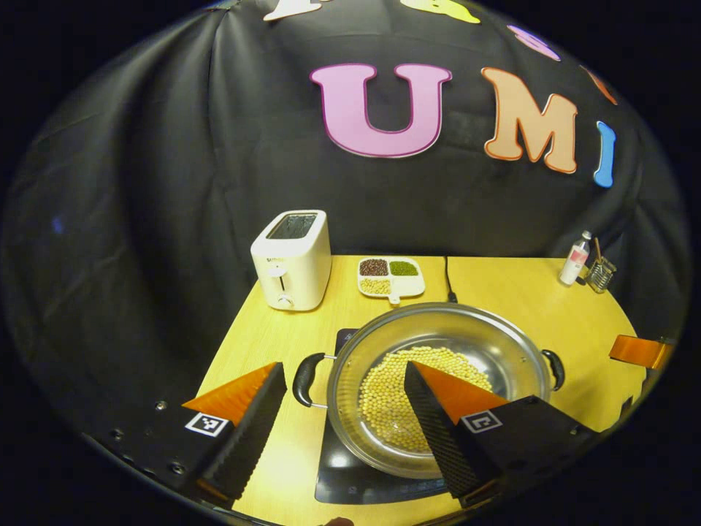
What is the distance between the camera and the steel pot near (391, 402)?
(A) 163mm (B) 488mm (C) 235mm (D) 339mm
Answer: (C) 235mm
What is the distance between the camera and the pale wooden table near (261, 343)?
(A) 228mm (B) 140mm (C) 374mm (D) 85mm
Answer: (C) 374mm
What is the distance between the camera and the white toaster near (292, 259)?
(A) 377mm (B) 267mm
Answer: (A) 377mm
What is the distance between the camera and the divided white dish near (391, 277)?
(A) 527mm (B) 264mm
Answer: (A) 527mm
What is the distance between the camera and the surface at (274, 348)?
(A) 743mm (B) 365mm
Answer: (B) 365mm
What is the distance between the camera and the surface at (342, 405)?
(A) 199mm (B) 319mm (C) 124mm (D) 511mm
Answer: (A) 199mm
